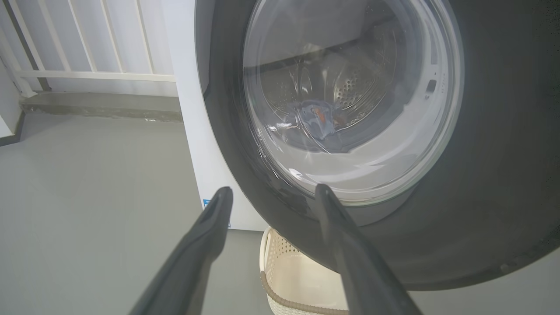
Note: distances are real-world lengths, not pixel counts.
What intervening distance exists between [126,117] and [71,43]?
470 millimetres

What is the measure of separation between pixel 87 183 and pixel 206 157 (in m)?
0.65

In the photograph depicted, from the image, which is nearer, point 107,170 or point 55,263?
point 55,263

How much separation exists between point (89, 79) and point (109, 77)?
16.8 centimetres

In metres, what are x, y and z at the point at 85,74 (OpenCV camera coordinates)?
(-1.183, -0.572, 1.211)

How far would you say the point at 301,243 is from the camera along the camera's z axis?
36.8 centimetres

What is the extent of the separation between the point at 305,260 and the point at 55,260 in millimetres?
688

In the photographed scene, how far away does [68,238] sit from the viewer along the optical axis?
59.9 cm

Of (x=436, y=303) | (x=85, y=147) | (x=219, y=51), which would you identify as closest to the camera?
(x=219, y=51)

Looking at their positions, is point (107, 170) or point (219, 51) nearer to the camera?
point (219, 51)

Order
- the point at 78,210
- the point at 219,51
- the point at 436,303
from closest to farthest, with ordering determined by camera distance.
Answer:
1. the point at 219,51
2. the point at 436,303
3. the point at 78,210

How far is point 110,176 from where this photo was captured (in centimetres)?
83.8

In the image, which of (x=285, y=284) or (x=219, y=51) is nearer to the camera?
(x=219, y=51)

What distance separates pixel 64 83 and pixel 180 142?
38.80 inches

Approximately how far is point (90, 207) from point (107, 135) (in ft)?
1.92

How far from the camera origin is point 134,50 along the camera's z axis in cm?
113.4

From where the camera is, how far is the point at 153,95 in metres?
1.34

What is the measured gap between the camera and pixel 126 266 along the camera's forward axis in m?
0.55

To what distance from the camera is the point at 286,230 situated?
1.287 ft

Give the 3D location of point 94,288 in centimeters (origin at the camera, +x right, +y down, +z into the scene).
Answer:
(-45.8, 29.1, 49.4)

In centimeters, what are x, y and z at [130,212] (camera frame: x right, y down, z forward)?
(-50.9, 14.5, 70.0)

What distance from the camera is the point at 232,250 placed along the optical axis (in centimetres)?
61.3

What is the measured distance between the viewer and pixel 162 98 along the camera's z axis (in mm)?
1340
